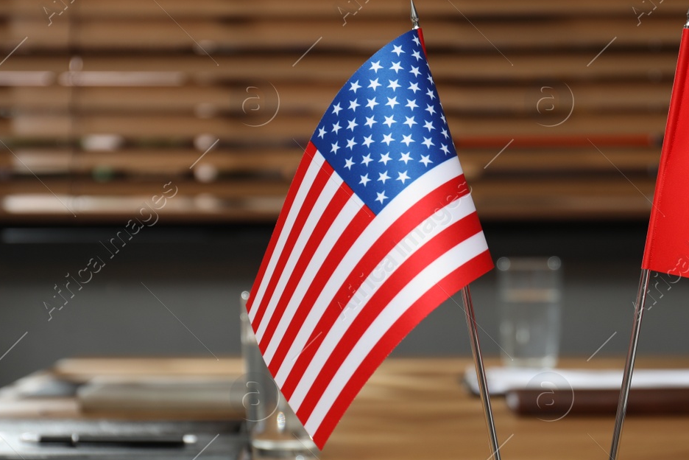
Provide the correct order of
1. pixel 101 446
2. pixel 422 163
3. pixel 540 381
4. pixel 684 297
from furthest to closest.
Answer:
pixel 684 297 → pixel 540 381 → pixel 101 446 → pixel 422 163

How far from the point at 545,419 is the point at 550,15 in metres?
1.62

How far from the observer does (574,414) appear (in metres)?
1.28

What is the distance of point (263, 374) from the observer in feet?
3.68

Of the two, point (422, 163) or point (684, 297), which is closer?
point (422, 163)

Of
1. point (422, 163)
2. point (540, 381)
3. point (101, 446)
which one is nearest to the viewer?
point (422, 163)

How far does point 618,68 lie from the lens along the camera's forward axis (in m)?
2.59

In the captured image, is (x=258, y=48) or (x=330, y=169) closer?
(x=330, y=169)

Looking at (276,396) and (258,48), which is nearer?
(276,396)

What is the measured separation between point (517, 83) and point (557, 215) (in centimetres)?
35

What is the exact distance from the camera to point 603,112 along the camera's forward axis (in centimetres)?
262

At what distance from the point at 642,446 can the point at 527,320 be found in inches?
22.0

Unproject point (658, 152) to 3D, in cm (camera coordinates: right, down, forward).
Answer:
(79, -19, 257)

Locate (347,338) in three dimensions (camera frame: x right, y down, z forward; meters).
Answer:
(0.00, 0.08, 0.72)

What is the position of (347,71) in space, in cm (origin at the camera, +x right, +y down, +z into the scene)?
(1, -40, 263)

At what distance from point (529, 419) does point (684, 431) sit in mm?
187

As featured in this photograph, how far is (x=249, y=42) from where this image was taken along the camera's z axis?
2.64 m

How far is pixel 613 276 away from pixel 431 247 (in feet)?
6.70

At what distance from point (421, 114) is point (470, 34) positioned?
78.4 inches

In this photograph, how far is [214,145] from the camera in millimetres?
2640

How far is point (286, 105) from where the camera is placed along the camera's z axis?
8.71ft

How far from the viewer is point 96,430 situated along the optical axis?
1.15m

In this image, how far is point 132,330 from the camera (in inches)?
104
